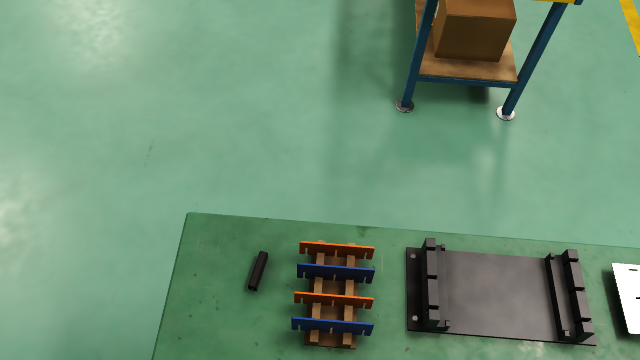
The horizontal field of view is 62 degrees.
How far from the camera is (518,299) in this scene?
0.965 m

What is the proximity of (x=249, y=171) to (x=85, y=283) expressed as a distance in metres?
0.701

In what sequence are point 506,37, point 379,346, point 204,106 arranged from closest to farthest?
1. point 379,346
2. point 506,37
3. point 204,106

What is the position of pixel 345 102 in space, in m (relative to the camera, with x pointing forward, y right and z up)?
(2.278, 0.110, 0.333)

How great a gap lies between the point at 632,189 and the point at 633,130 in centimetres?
31.5

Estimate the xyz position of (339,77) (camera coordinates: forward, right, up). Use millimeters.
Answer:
(2357, 87, 456)

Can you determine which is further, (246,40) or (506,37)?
(246,40)

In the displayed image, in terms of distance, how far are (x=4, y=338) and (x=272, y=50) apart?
60.83 inches

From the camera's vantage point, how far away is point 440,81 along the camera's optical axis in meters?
2.116

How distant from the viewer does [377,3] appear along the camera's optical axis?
264.1 centimetres

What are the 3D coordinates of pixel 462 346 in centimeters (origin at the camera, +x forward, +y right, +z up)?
(92.2, 24.8, -29.0)

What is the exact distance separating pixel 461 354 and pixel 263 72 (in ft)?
5.620

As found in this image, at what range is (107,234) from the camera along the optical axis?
6.225ft

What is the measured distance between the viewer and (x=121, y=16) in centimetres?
252.4

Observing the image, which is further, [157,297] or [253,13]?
[253,13]

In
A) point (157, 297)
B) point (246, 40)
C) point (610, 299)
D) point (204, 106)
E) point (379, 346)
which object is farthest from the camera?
point (246, 40)

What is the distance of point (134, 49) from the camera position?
240.7 cm

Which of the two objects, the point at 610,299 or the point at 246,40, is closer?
the point at 610,299

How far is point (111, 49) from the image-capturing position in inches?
94.57

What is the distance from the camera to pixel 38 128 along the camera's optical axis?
214.4 centimetres

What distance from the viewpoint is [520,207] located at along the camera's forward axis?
6.626 ft

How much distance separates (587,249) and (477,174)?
1.078 m

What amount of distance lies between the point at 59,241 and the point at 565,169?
6.367 ft
